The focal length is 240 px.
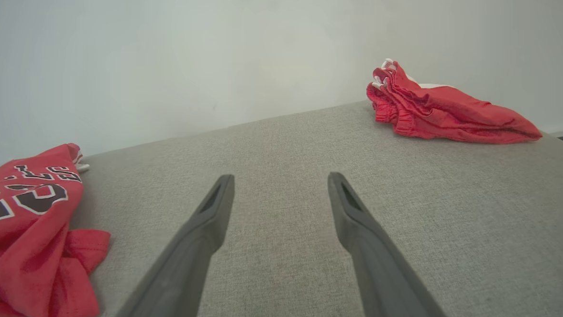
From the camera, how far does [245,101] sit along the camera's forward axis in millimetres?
565

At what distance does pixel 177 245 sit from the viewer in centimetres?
7.0

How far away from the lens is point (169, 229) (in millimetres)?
216

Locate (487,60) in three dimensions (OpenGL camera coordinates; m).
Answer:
(0.497, 0.238, -0.537)

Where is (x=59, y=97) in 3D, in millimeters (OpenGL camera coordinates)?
(-512, 140, -536)

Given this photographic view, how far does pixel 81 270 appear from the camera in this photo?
0.18m

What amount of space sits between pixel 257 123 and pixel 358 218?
0.35 meters

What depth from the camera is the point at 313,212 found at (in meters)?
0.20

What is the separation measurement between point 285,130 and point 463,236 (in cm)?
25.7

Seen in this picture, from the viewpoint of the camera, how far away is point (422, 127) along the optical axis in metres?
0.26

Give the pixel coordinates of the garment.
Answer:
(26, 223)

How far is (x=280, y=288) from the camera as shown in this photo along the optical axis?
15.6 cm

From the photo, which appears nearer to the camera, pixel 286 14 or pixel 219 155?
pixel 219 155

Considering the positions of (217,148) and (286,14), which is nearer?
(217,148)

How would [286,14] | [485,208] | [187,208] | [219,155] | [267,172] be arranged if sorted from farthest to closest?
[286,14] > [219,155] > [267,172] > [187,208] > [485,208]

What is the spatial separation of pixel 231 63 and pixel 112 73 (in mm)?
262

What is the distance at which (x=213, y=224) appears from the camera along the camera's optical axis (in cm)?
8.1

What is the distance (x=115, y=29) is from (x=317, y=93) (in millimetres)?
445
